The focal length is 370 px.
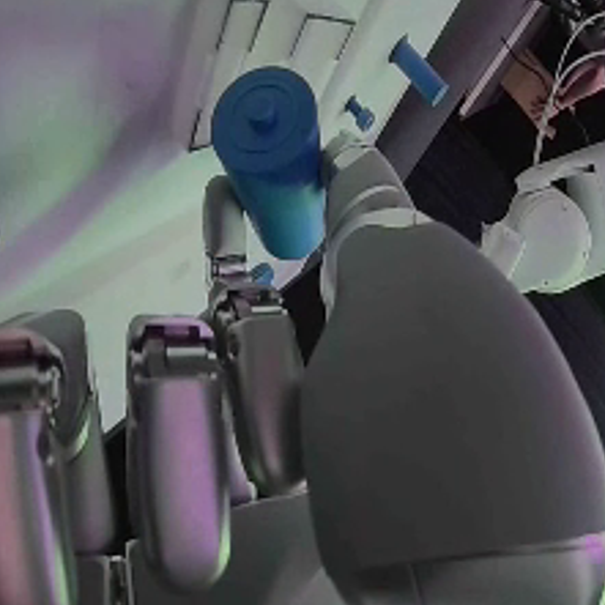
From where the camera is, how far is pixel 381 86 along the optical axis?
26.4 cm

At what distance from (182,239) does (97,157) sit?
8.9cm

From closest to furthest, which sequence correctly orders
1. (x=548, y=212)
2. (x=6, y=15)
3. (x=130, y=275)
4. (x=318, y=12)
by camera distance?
(x=6, y=15) → (x=318, y=12) → (x=130, y=275) → (x=548, y=212)

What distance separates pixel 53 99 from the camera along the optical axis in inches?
3.45

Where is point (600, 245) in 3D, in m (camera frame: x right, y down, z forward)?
(0.307, -0.044, 0.305)

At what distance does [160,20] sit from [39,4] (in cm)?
4.0

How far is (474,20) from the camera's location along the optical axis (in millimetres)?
353

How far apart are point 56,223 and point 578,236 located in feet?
1.295

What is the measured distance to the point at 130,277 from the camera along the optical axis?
0.613 ft

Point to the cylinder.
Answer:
[269, 157]

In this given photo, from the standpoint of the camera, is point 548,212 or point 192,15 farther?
point 548,212

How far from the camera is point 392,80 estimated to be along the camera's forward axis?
0.900 feet

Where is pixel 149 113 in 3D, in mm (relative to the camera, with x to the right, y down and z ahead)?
(-57, -55, 123)

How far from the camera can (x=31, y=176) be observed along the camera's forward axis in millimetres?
98

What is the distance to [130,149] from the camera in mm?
127

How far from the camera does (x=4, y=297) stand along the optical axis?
4.64 inches

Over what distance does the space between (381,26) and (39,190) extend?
0.196 meters

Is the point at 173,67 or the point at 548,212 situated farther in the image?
the point at 548,212
